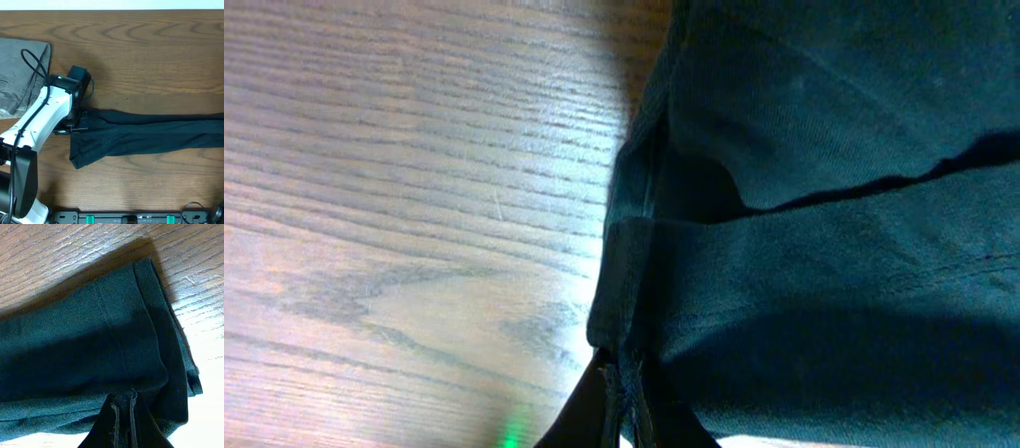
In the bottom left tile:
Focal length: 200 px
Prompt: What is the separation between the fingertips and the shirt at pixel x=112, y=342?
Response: 5.4 cm

